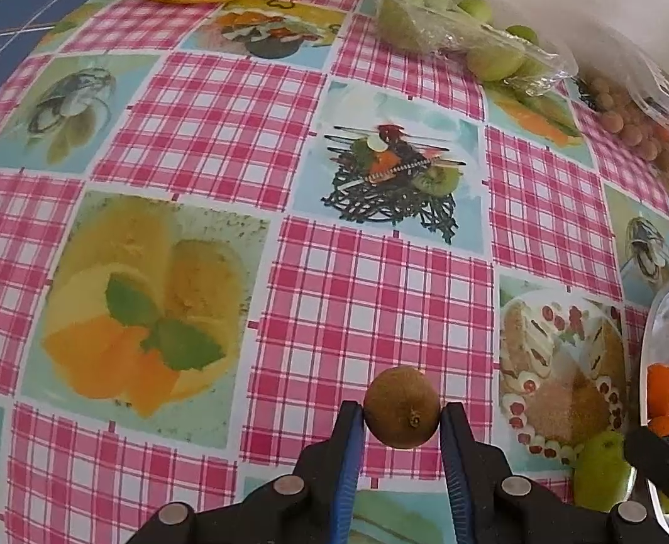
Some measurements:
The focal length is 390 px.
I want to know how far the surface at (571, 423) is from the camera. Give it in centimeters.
17.9 centimeters
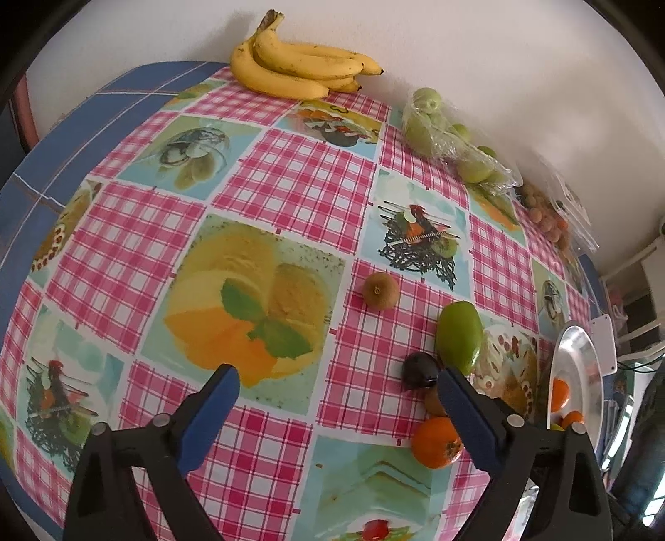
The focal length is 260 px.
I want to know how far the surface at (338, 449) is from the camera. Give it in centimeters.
13.6 centimeters
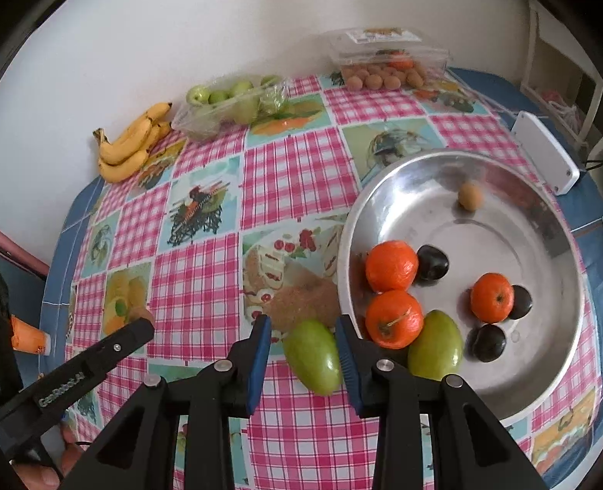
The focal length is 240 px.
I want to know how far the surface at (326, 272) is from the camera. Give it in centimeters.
18.7 centimeters
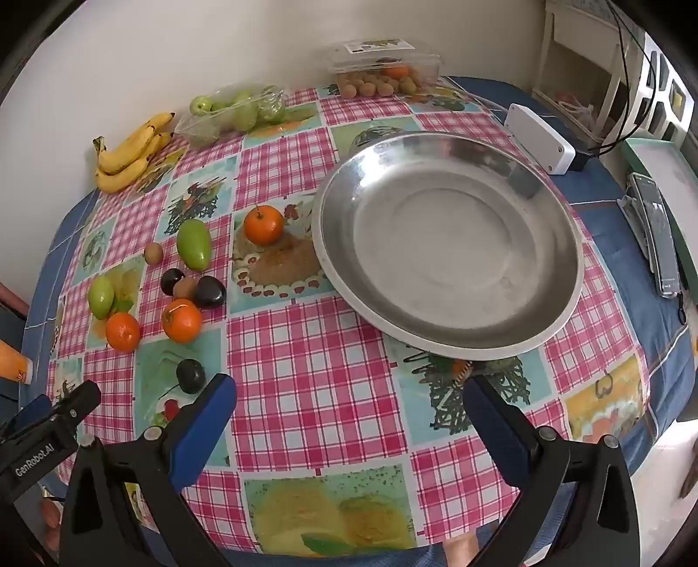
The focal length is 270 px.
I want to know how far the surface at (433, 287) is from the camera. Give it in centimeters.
19.4 centimeters
